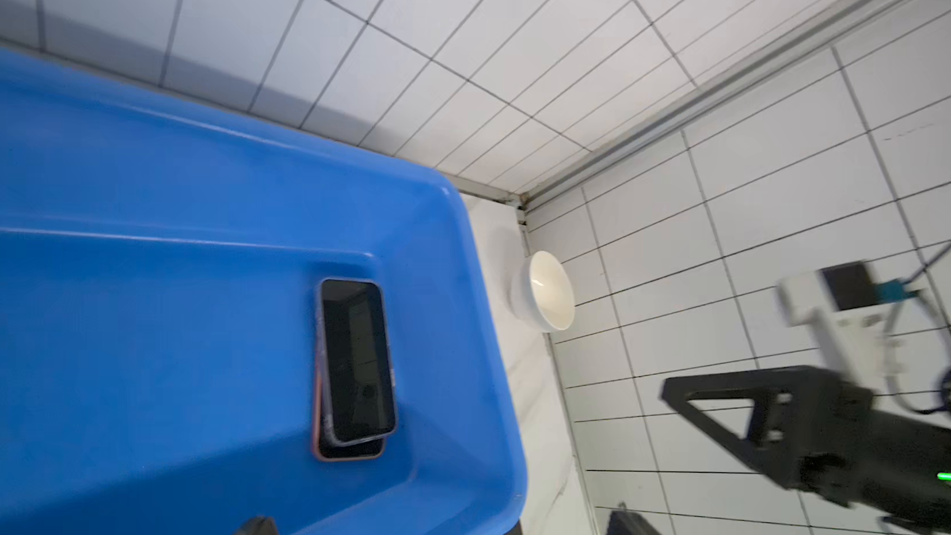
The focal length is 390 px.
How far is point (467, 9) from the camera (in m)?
0.36
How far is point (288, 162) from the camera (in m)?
0.28
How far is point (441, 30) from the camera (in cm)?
37.6
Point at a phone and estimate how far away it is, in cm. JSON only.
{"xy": [357, 374], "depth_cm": 37.1}
